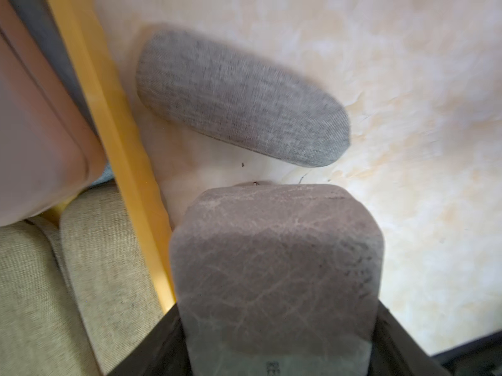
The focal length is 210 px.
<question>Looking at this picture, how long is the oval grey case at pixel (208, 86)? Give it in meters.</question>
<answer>Approx. 0.155 m.</answer>
